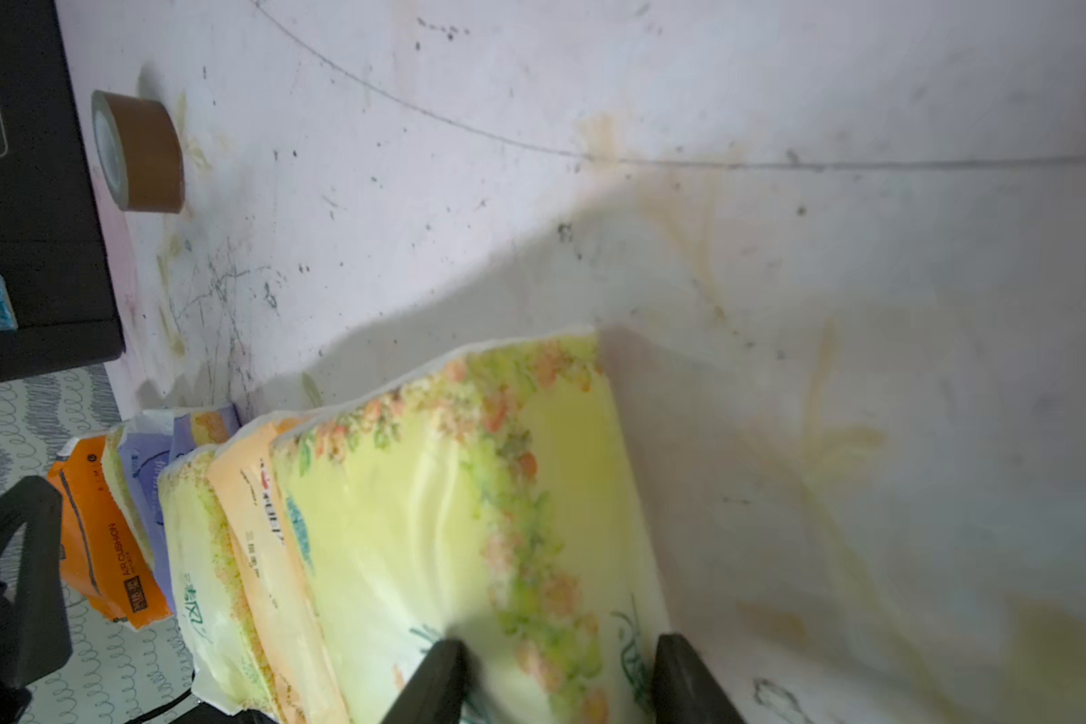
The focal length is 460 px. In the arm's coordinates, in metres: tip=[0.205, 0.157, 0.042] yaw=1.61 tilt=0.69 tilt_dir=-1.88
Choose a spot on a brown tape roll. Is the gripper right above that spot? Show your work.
Brown tape roll: at (139, 149)
Where the gripper would land: (557, 662)
Error right in the image ~ -0.287 m
Error up in the image ~ 0.132 m
Image right, in the arm's axes = (cos(yaw), sin(yaw)) = (cos(1.61), sin(1.61)) = (-0.039, 0.999)
Image up, in the arm's axes = (-sin(yaw), cos(yaw)) = (-0.999, -0.039)
Move = error right * image right + error up * image up = -0.287 * (-0.039, 0.999) + 0.132 * (-0.999, -0.039) = (-0.121, -0.292) m
Goal = tip + move = (0.205, 0.157) + (-0.121, -0.292) = (0.084, -0.135) m
Distance to move = sqrt((-0.121)**2 + (-0.292)**2) = 0.316 m
Lined up (within 0.02 m)? 0.316 >= 0.02, so no
